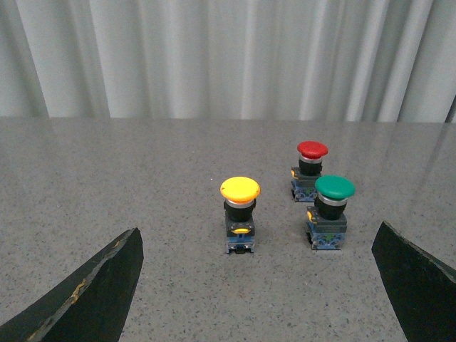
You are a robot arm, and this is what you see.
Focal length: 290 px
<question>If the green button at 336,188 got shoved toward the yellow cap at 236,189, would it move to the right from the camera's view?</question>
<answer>no</answer>
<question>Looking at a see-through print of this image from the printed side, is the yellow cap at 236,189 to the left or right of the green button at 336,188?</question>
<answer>left</answer>
